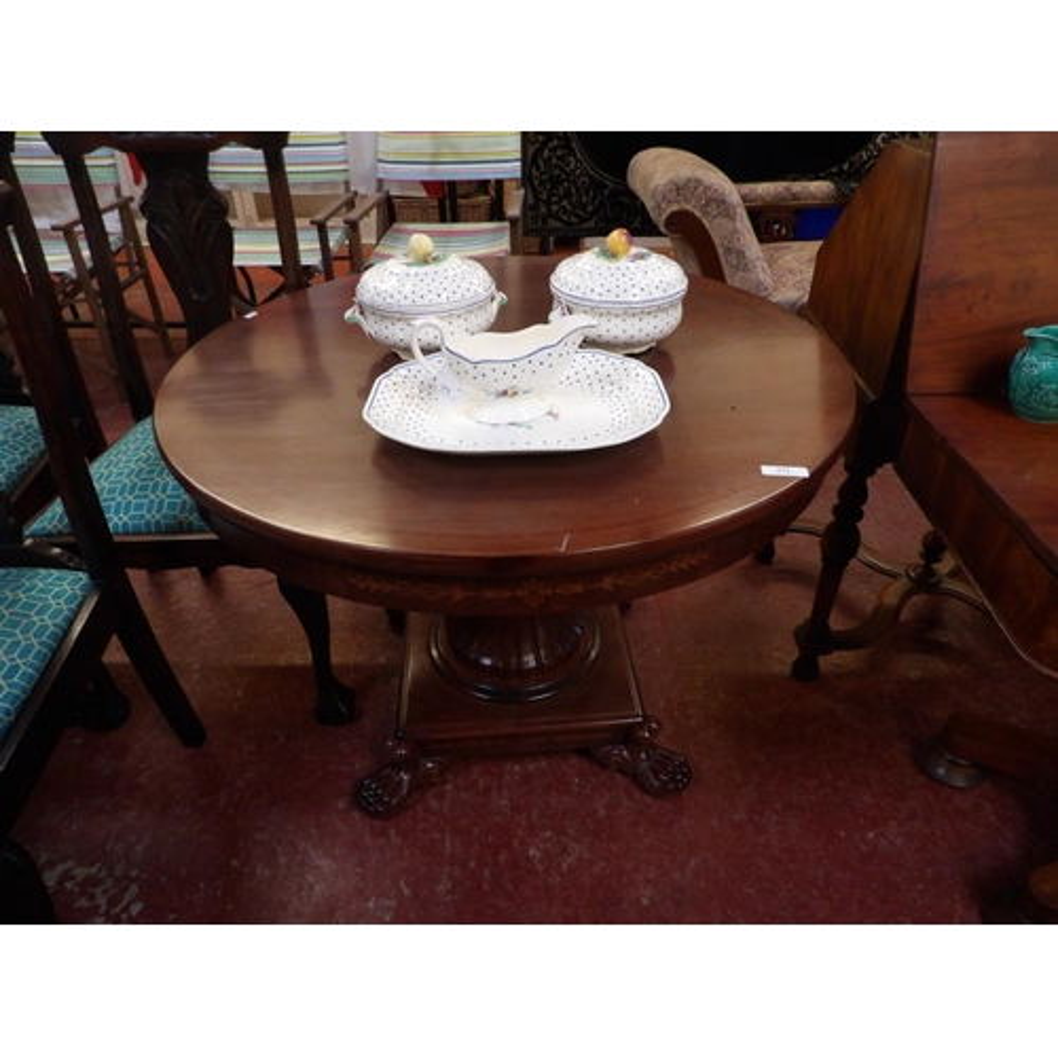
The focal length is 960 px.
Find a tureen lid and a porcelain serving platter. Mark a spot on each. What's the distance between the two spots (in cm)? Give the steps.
Tureen lid: at (424, 284), depth ≈ 131.4 cm
Porcelain serving platter: at (566, 422), depth ≈ 120.9 cm
Gap in the image plane ≈ 27.5 cm
Depth gap = 131.4 - 120.9 = 10.5 cm
Total distance = √(gap in the image plane² + depth gap²) = √(27.5² + 10.5²) = 29.4 cm
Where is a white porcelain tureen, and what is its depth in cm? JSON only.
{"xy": [424, 297], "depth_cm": 130.8}
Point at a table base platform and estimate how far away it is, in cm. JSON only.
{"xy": [517, 701], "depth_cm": 165.3}
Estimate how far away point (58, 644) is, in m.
1.252
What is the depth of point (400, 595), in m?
1.070
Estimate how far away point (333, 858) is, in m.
1.534
